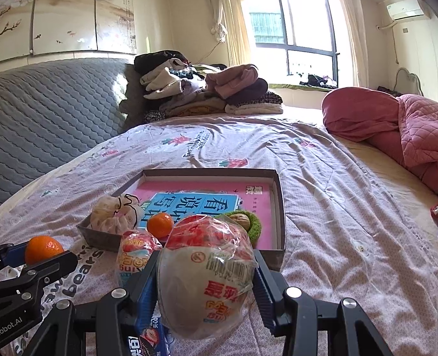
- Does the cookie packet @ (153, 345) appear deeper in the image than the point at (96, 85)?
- no
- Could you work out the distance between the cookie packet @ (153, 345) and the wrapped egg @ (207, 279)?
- About 4.4 in, straight-line.
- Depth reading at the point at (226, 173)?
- Around 16.1 in.
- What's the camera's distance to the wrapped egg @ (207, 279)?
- Around 2.9 in.
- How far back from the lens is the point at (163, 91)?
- It's roughly 49.6 in from the lens.
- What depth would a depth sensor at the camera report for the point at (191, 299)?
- About 2.8 in from the camera.
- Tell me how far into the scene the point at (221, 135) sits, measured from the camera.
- Close to 28.5 in.
